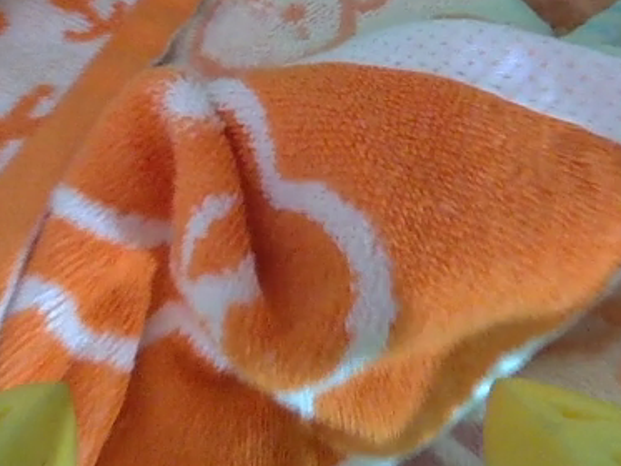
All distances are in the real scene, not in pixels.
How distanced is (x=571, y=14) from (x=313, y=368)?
129 mm

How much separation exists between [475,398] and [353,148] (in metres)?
0.06

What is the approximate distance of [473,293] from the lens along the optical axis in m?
0.11

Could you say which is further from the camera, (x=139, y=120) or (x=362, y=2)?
(x=362, y=2)

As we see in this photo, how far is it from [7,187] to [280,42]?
0.244 ft

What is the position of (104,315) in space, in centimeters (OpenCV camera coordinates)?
(-4.0, 1.6, 12.7)

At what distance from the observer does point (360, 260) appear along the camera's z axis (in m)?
0.11

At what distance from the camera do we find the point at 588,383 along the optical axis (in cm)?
13.3

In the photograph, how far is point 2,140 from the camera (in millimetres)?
146

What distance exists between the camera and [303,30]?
0.537 ft

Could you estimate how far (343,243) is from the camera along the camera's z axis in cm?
11.3

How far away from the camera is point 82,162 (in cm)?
12.9

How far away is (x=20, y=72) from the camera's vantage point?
15.4cm

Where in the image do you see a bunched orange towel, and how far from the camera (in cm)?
(403, 205), 11.2 cm

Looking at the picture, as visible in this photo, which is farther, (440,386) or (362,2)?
(362,2)

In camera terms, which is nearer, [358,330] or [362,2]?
[358,330]

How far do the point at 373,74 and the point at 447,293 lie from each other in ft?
0.14

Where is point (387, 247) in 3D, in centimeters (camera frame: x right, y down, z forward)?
(1.3, 0.2, 11.2)
